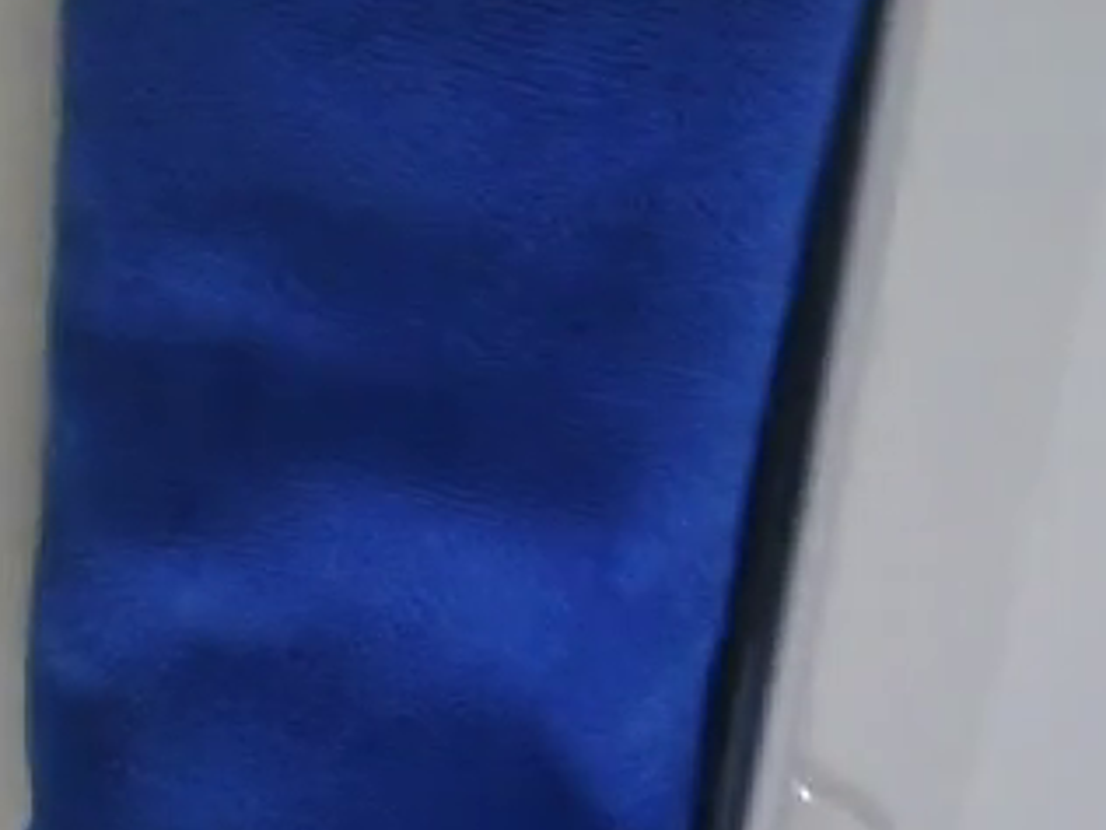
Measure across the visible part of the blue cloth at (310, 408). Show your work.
Actual size ~ 7.9 cm
Edges: (49, 390), (754, 440)
Size in the image = sqrt((754 - 49)**2 + (440 - 390)**2) = 707 px
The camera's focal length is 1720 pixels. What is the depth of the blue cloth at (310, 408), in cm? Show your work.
Depth = focal length * actual size / size in the image = 1720 * 7.9 / 707 = 19.2 cm
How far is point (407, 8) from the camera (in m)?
0.18
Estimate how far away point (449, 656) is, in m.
0.20
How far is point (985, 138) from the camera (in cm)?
21.6
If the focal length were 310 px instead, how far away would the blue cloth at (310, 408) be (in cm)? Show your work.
Depth = focal length * actual size / size in the image = 310 * 7.9 / 707 = 3.5 cm
